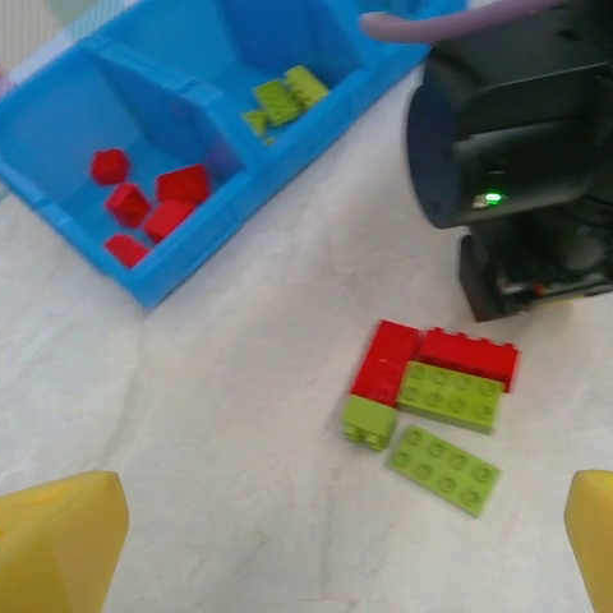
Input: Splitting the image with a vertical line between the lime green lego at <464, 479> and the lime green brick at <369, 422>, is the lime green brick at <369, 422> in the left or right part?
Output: left
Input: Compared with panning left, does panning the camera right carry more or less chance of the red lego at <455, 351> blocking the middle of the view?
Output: more
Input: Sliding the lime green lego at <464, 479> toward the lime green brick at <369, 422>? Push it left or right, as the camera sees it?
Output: left
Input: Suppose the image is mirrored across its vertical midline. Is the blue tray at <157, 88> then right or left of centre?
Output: right
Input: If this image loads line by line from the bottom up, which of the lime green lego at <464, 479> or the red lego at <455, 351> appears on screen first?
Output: the lime green lego
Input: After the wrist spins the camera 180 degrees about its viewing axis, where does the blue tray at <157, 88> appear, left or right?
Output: right
